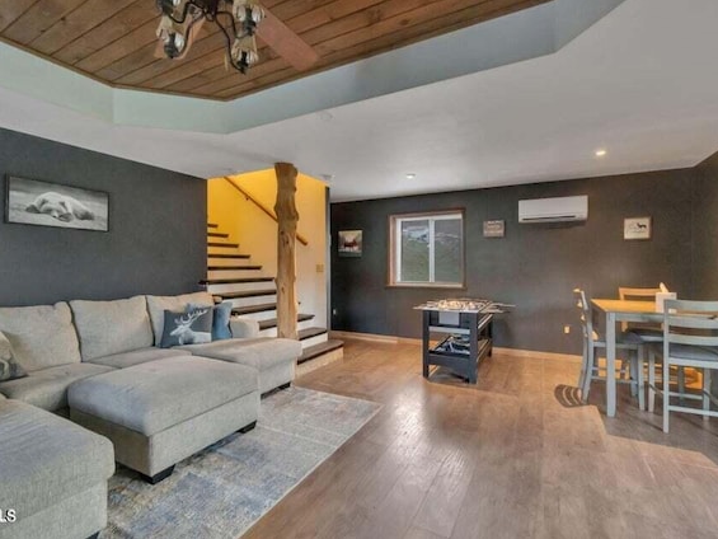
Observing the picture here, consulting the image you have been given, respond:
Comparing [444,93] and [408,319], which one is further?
[408,319]

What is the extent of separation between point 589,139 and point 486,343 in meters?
2.47

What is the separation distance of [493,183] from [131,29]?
406 cm

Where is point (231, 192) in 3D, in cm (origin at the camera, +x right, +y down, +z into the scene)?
(-210, -127, 568)

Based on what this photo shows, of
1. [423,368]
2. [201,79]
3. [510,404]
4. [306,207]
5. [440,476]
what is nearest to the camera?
[440,476]

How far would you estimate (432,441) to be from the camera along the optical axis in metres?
2.39

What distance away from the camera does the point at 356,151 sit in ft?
10.6

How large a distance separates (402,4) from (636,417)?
3350 millimetres

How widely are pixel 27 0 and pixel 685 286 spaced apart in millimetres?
5927

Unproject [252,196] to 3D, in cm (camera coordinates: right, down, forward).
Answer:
(-165, -113, 532)

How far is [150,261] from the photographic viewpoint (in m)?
3.71

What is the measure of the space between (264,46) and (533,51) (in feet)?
4.83

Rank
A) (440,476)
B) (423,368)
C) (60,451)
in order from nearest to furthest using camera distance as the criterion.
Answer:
(60,451) < (440,476) < (423,368)

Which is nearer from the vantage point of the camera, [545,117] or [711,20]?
[711,20]

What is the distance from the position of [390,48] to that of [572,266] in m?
3.66

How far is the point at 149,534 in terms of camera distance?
5.05 ft

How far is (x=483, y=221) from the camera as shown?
486 cm

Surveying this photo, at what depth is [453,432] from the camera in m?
2.52

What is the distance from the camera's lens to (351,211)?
5.80m

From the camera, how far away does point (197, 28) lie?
54.1 inches

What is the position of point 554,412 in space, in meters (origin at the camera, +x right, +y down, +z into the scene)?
(1.61, 1.18, 2.88)

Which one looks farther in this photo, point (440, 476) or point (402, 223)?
point (402, 223)

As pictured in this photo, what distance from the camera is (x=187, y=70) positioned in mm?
2306
